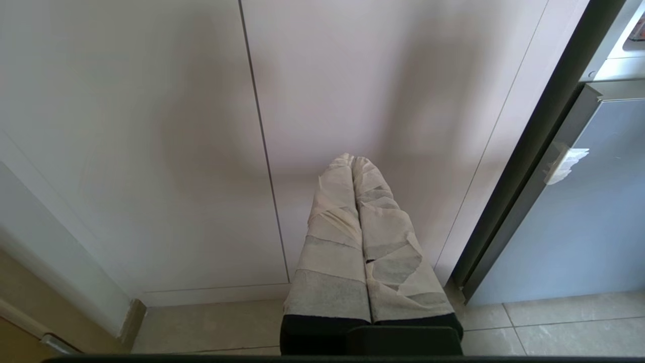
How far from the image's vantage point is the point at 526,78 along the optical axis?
1.910ft

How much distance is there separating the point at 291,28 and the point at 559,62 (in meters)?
0.494

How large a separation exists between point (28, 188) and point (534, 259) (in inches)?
46.43

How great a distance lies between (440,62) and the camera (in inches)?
21.67

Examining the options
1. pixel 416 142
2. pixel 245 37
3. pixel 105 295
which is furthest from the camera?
pixel 105 295

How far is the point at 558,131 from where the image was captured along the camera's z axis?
62.5 cm

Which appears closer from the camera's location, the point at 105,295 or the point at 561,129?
the point at 561,129

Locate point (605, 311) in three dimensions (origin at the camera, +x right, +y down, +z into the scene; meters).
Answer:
(0.929, 0.416, 1.051)

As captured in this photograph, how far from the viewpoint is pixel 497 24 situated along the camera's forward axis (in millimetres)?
513

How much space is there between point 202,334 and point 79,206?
0.542 metres

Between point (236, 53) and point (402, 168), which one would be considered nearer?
point (236, 53)

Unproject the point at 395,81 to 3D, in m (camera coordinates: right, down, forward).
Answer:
(0.135, -0.174, 0.570)

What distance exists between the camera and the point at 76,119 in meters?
0.571

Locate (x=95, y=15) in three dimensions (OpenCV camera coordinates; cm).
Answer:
(-30.6, -23.1, 46.4)

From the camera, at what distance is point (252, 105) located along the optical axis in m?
0.583

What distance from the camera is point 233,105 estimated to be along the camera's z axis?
0.579m

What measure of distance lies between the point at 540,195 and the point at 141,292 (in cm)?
106.3

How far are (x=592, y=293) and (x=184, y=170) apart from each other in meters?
1.272

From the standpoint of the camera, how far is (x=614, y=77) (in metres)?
0.572

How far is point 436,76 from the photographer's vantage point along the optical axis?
568 mm

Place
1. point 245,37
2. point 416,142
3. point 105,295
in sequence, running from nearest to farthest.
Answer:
point 245,37
point 416,142
point 105,295

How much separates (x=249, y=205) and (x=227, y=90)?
11.42 inches
